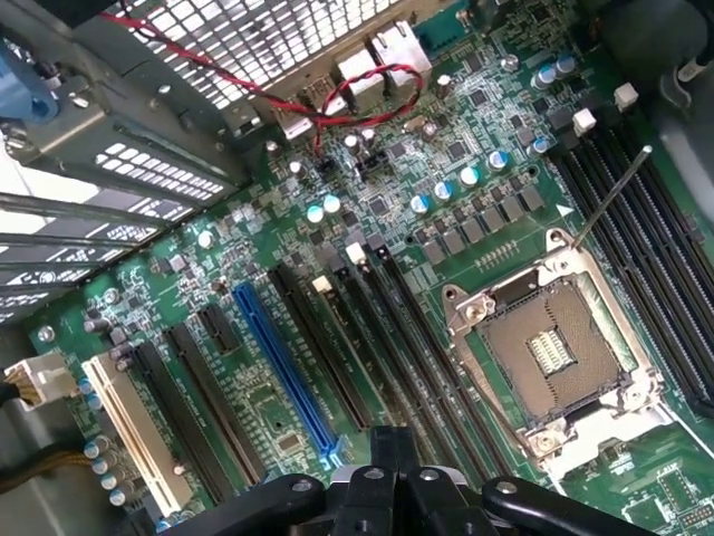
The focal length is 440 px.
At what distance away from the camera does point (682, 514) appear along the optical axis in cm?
20.9

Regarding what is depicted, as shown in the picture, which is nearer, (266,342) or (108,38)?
(108,38)

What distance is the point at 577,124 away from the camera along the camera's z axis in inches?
7.51

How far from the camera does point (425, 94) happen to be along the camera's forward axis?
212 millimetres

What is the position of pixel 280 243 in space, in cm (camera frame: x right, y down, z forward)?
(-3.8, -1.5, 22.0)

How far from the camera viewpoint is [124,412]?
0.21m

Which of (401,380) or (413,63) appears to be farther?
(401,380)

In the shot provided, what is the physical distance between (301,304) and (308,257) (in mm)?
24

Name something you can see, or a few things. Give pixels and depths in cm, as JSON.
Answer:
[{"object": "CPU socket", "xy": [552, 346], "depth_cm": 21.1}]

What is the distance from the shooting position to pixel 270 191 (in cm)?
22.0

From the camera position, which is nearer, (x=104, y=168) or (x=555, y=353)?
(x=104, y=168)

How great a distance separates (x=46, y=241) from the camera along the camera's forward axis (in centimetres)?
16.4

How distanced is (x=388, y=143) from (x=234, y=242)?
0.09 metres

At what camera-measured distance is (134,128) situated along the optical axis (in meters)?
0.12

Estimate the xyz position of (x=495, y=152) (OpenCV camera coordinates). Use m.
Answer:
(0.064, -0.056, 0.202)

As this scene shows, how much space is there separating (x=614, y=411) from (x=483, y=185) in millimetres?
123

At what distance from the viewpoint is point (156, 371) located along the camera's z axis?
21.7 cm

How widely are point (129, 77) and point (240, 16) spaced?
0.127 feet
